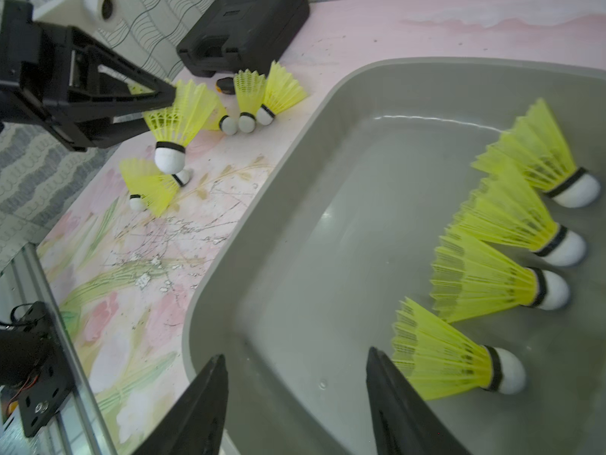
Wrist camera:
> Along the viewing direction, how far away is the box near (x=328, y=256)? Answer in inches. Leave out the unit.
10.6
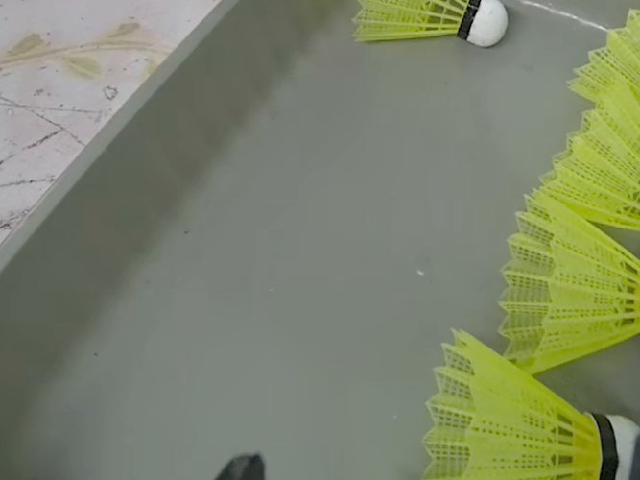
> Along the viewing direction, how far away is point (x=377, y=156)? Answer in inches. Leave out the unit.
12.6
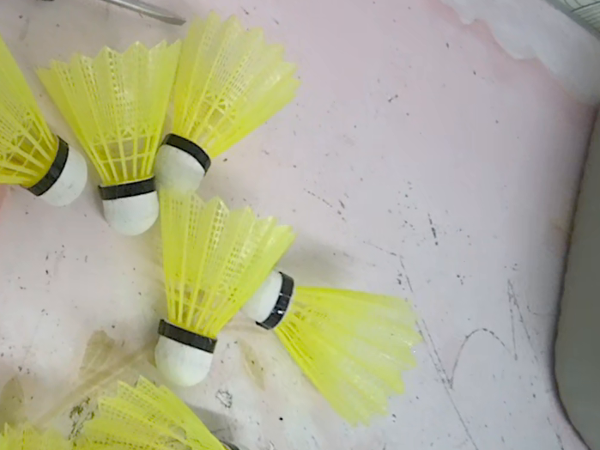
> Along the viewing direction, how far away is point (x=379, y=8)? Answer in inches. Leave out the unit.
17.2
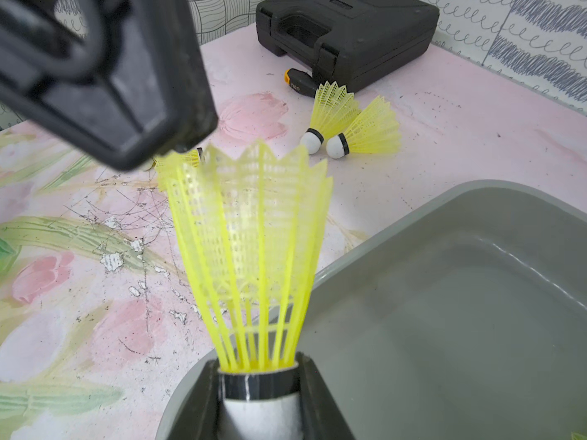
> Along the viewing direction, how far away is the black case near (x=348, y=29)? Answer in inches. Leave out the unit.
16.1
